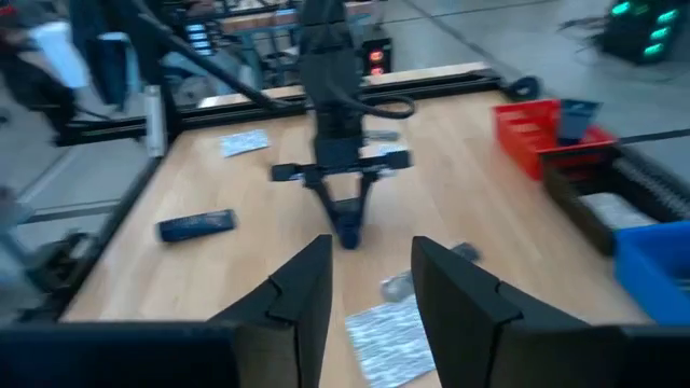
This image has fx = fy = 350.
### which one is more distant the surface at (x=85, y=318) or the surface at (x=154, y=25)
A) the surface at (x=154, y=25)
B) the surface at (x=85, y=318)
A)

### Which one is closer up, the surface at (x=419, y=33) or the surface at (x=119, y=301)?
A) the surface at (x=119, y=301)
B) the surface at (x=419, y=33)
A)

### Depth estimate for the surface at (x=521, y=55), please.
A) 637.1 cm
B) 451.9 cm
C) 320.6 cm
C)

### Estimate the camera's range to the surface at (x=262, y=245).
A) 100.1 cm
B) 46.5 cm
B)

